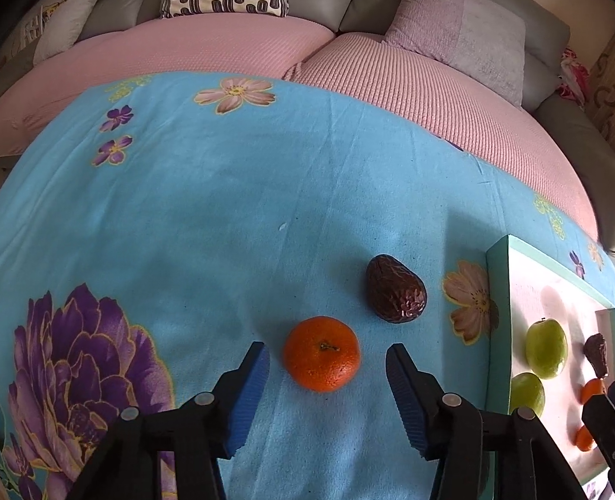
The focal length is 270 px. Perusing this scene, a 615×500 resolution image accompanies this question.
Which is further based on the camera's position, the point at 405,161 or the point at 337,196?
the point at 405,161

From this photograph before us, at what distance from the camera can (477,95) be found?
0.40 meters

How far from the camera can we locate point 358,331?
15.0 cm

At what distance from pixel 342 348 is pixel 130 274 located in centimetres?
13.6

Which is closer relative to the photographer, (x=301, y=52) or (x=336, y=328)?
(x=336, y=328)

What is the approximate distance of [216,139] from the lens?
0.683 ft

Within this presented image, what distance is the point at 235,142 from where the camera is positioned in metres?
0.21

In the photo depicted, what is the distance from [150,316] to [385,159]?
22.4 cm

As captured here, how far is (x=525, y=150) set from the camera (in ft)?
1.11

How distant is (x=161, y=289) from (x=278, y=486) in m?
0.13

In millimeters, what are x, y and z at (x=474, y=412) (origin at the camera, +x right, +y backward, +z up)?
(51, -58, -48)

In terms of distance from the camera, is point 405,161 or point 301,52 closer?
point 405,161

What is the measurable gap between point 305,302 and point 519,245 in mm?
188

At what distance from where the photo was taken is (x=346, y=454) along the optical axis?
11.2 cm

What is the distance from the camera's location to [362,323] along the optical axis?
153mm

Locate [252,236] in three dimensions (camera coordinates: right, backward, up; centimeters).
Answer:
(-3.5, -17.0, 0.9)

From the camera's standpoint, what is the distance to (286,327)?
5.69 inches

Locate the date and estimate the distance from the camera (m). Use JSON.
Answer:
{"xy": [395, 294], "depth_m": 0.138}

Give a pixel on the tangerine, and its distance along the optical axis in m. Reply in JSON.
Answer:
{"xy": [321, 354], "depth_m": 0.115}
